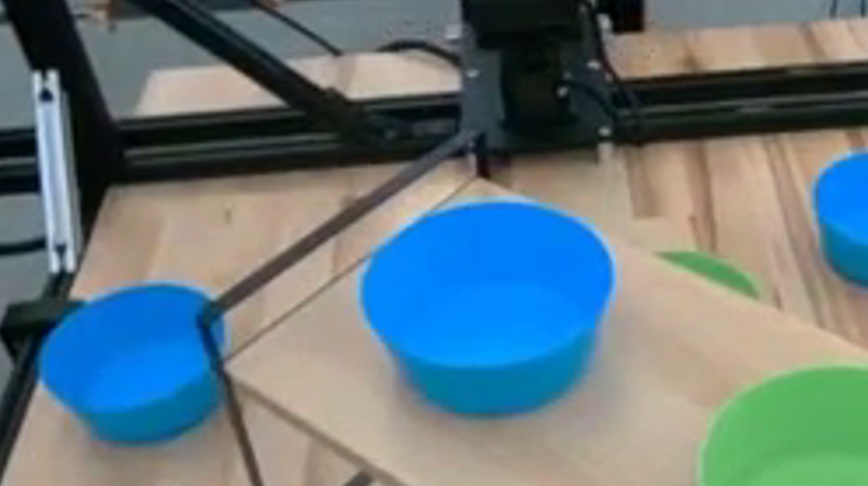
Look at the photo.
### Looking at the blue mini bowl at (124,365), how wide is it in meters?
Approx. 0.100m.

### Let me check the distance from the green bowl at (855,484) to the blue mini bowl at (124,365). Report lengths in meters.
Approx. 0.520m.

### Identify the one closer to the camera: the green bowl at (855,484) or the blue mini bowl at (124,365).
The green bowl.

